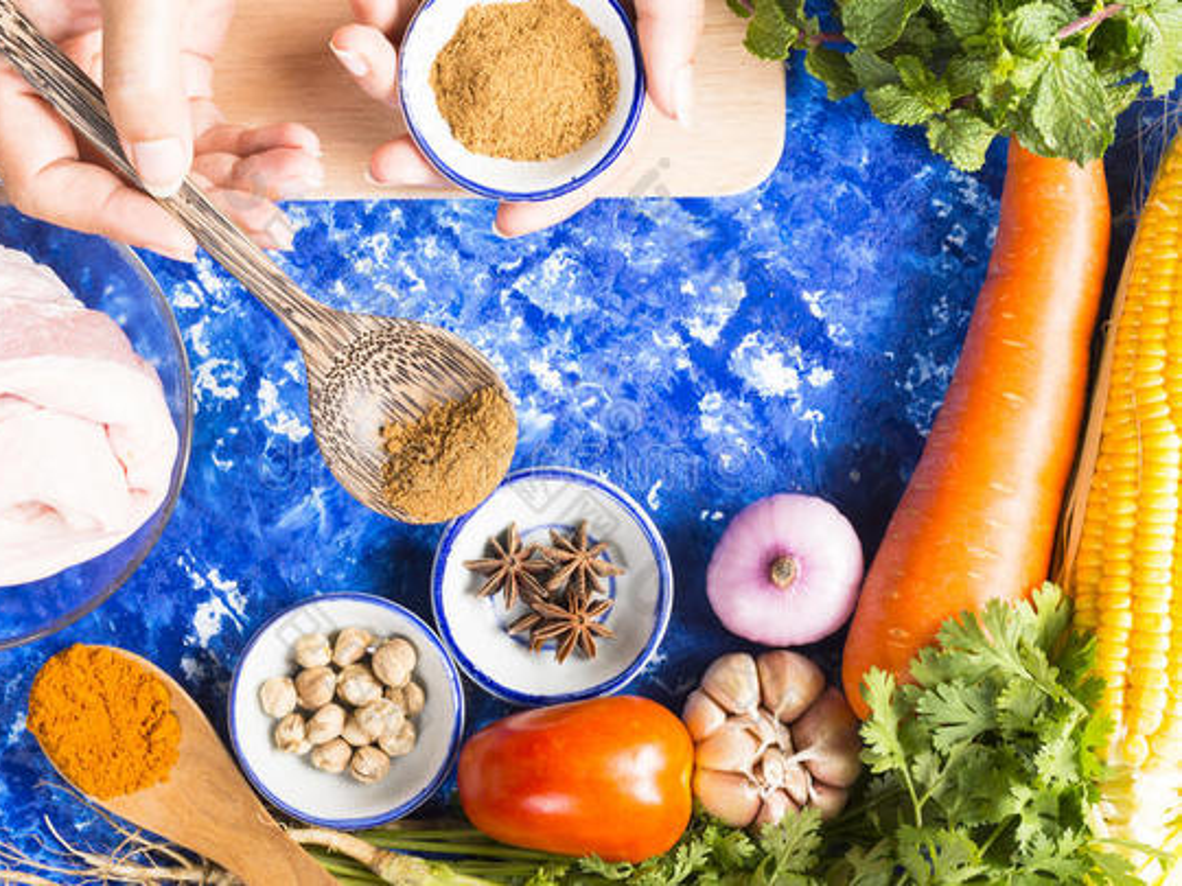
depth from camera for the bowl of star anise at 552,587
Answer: Roughly 50.0 cm from the viewpoint.
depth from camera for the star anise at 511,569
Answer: Roughly 50.3 cm from the viewpoint.
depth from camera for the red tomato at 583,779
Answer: Roughly 47.9 cm from the viewpoint.
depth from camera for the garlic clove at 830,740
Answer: Roughly 48.9 cm from the viewpoint.
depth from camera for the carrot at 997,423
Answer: Roughly 49.5 cm from the viewpoint.
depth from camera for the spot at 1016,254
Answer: Roughly 49.8 cm from the viewpoint.
